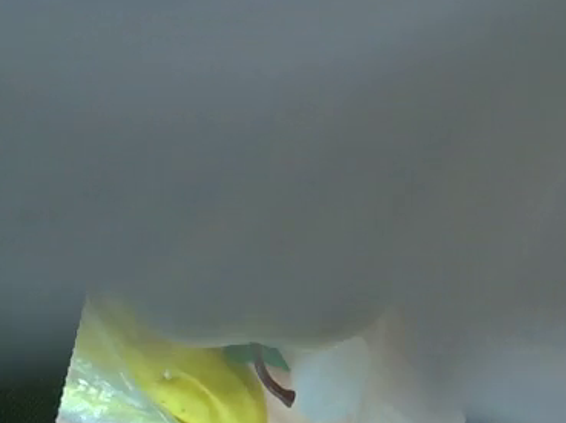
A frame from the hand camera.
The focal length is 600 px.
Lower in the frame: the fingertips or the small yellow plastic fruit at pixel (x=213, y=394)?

the small yellow plastic fruit at pixel (x=213, y=394)

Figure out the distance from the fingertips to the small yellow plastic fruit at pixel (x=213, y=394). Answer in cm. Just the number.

7.9

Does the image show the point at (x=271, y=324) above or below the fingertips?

below

